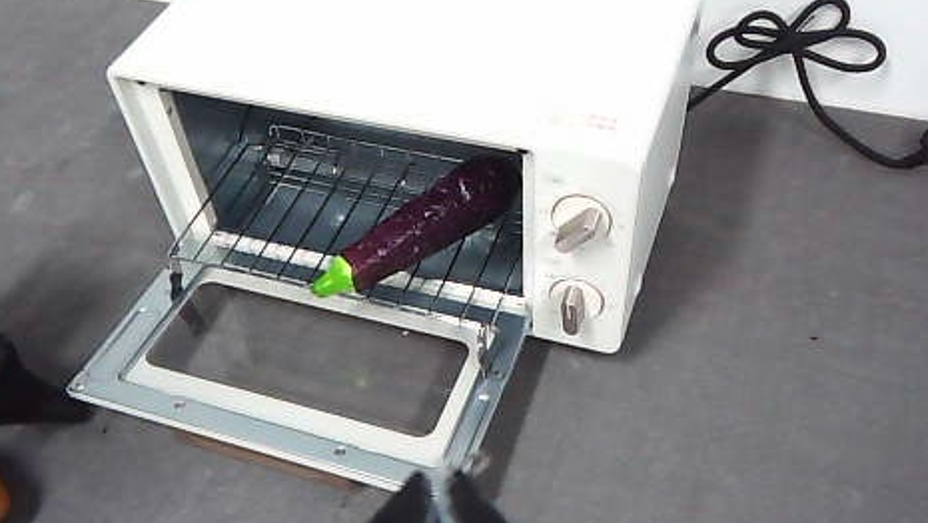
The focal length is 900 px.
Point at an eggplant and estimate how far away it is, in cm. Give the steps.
Position in the image: (422, 220)
Edge pixels: (401, 207), (434, 252)
Apparent size = √((434 − 401)² + (252 − 207)²) = 56 px
Real size ≈ 3.8 cm
Depth = focal length × real size / apparent size = 900 × 3.8 / 56 = 61.1 cm
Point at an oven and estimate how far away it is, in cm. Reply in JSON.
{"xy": [426, 32], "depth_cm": 60.3}
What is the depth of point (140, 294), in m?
0.742
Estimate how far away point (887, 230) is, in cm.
73.8
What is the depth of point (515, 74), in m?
0.564
